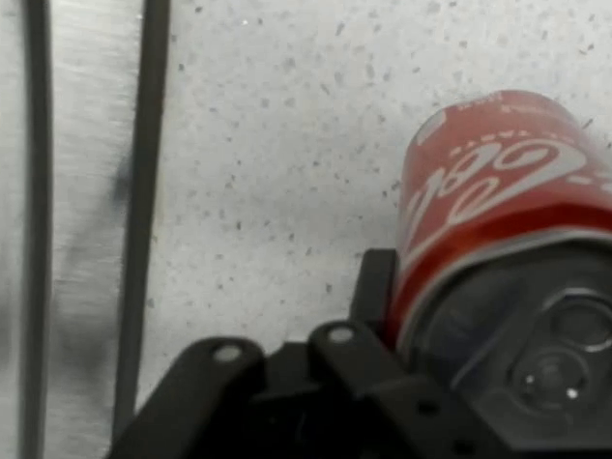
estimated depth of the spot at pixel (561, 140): 153 millimetres.
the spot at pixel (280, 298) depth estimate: 237 millimetres.
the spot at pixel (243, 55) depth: 209 millimetres.
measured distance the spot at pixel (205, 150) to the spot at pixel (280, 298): 55 millimetres.
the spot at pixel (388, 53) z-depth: 208 millimetres.
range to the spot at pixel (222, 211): 226 millimetres.
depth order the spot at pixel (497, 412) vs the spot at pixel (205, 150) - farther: The spot at pixel (205, 150).
